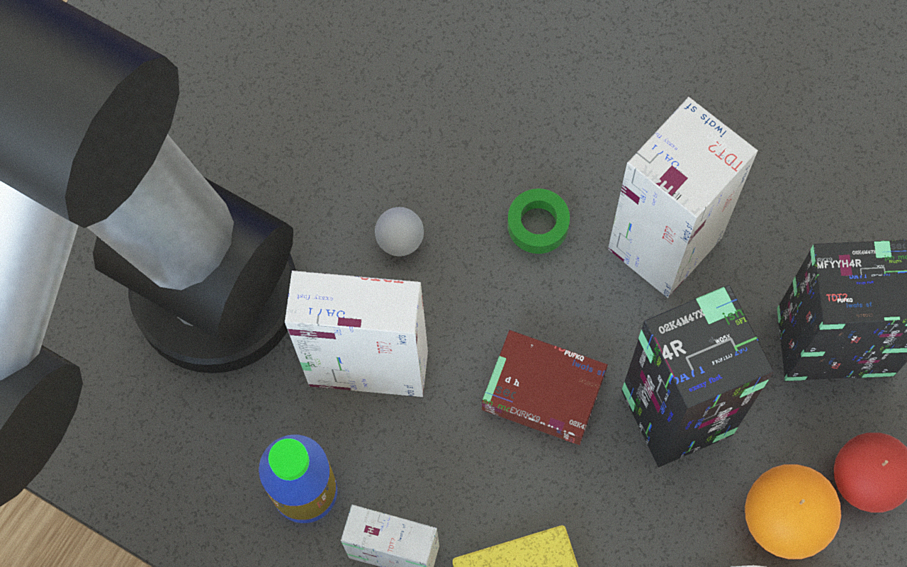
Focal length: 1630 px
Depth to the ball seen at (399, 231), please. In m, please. 1.40
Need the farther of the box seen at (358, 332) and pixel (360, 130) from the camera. pixel (360, 130)
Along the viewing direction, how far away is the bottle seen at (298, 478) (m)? 1.27
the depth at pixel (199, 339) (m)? 1.38
